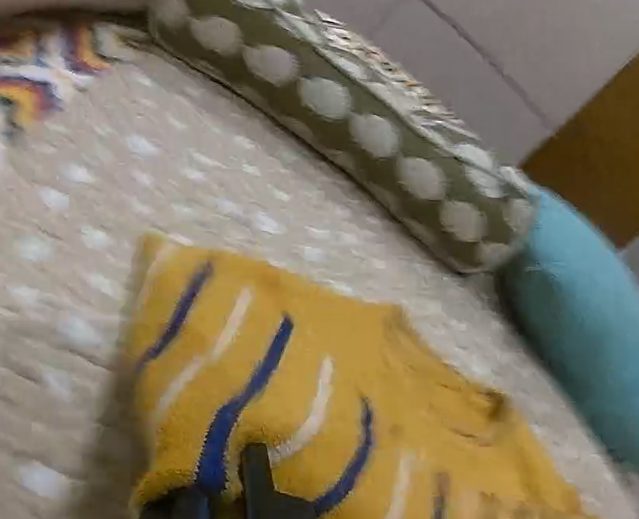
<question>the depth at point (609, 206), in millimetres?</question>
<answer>About 2733 mm</answer>
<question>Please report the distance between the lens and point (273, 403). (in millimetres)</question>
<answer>About 141 mm</answer>
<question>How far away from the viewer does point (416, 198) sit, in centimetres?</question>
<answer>About 41.9 cm</answer>
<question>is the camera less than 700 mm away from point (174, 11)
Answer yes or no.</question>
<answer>Yes</answer>
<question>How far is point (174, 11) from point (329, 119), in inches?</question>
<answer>About 6.5 in</answer>
